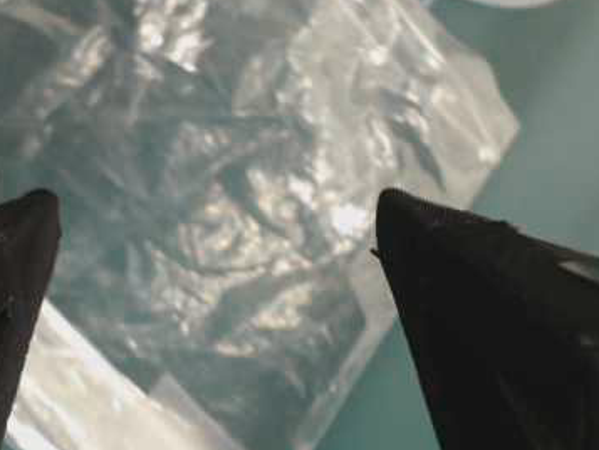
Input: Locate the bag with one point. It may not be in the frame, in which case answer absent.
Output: x=143, y=86
